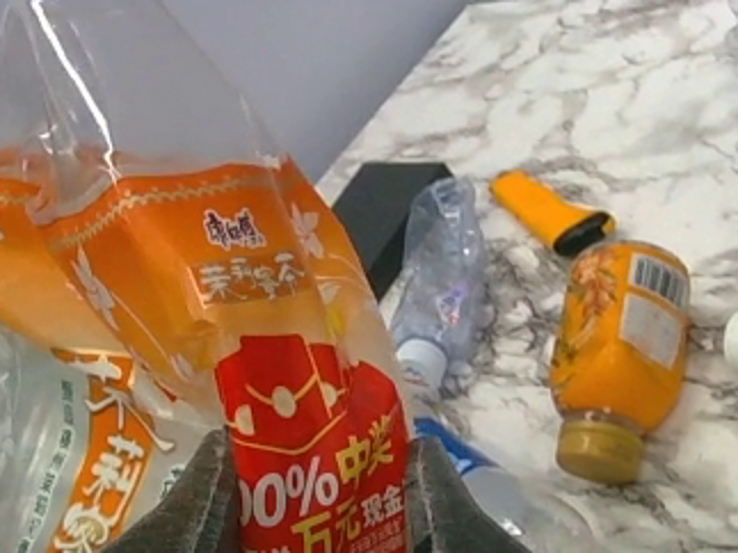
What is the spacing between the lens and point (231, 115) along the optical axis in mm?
165

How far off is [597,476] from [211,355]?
337mm

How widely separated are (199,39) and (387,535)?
28.90 inches

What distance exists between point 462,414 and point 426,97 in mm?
390

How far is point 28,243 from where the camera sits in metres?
0.168

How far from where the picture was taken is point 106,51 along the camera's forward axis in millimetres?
158

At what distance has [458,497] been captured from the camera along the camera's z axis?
111 mm

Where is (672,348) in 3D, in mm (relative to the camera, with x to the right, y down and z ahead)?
(151, 36, 442)

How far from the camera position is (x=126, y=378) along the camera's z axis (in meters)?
0.156

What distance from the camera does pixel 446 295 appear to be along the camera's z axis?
0.577 metres

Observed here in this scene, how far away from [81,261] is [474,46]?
74.2 centimetres

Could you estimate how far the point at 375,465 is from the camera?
0.466 feet

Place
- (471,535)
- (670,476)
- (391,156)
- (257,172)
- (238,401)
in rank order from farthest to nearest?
(391,156), (670,476), (257,172), (238,401), (471,535)

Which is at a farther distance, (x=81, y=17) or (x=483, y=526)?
(x=81, y=17)

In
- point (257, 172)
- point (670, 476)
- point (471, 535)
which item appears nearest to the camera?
point (471, 535)

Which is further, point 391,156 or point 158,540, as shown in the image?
point 391,156

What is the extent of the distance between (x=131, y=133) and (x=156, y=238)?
0.072 feet

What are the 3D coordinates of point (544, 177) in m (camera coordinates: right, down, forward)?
(0.126, -0.071, 0.650)

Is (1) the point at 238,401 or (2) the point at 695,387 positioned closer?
(1) the point at 238,401

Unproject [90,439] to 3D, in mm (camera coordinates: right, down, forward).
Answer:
(-52, 30, 165)

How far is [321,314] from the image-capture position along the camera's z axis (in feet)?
0.482

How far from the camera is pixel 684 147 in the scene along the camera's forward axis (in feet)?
1.908

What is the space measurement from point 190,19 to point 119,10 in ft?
2.230
